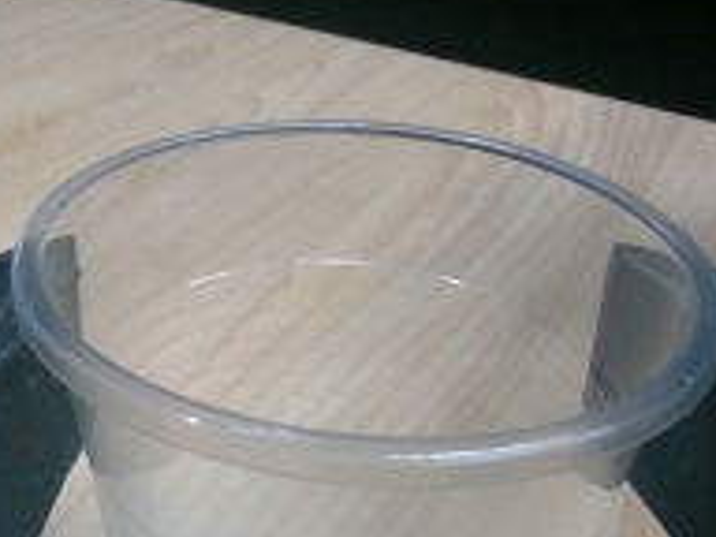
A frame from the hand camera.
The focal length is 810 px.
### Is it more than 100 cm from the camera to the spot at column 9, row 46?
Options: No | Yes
No

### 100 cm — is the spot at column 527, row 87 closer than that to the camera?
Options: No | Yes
Yes

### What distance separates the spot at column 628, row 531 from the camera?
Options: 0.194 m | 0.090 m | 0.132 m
0.194 m

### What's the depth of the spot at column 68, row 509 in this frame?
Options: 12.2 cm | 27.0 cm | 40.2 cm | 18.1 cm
18.1 cm

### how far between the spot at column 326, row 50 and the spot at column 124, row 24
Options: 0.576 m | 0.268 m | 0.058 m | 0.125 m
0.125 m

